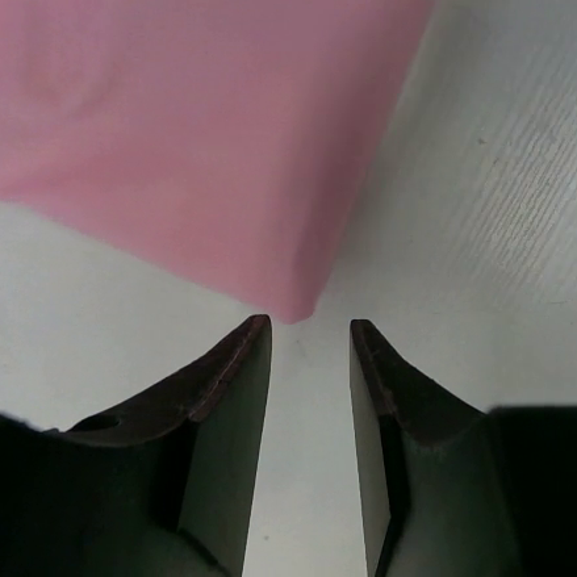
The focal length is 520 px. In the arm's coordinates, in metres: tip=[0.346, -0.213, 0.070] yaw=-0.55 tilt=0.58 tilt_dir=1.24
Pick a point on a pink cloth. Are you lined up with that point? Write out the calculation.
Pink cloth: at (183, 103)
Where the gripper would land: (331, 274)
Offset right in the image: about -0.049 m
Offset up in the image: about 0.063 m
Image right, in the arm's axes = (cos(yaw), sin(yaw)) = (cos(-0.55), sin(-0.55)) = (0.853, -0.523)
Image up, in the arm's axes = (-sin(yaw), cos(yaw)) = (0.523, 0.853)
Move = offset right * image right + offset up * image up = -0.049 * (0.853, -0.523) + 0.063 * (0.523, 0.853) = (-0.009, 0.079) m
Target = tip + move = (0.346, -0.213) + (-0.009, 0.079) = (0.337, -0.134) m
Distance to move = sqrt((-0.009)^2 + 0.079^2) = 0.080 m
Lined up (within 0.02 m)? 0.080 >= 0.02, so no
